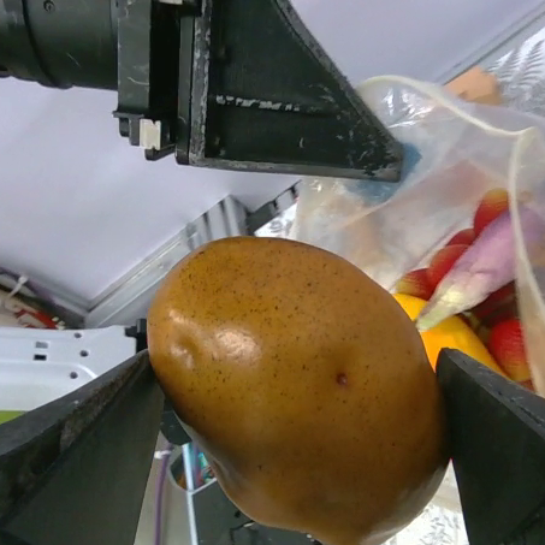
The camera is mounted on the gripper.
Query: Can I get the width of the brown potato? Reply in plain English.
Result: Something like 2.2 in.
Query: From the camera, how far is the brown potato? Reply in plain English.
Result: 4.3 in, roughly.
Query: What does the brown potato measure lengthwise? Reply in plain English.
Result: Probably 3.1 in.
